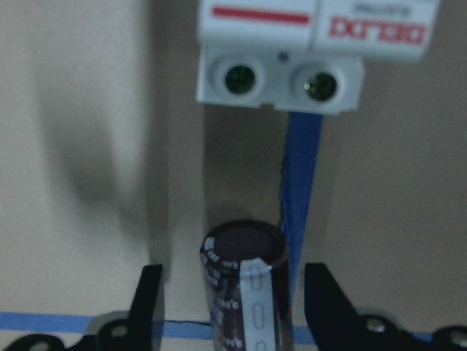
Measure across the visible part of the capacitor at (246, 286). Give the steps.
Real span ≈ 2.7 cm
Opposite edges: (206, 288), (288, 284)
Span in the image = √((288 - 206)² + (288 - 284)²) = 82 px
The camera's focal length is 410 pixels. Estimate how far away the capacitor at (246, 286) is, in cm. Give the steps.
Distance = focal length · real span / span in the image = 410 · 2.7 / 82 = 13.5 cm
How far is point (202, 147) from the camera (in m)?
0.143
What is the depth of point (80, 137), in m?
0.142
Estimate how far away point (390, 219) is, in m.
0.152
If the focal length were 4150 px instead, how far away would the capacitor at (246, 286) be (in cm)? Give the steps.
Distance = focal length · real span / span in the image = 4150 · 2.7 / 82 = 136.6 cm
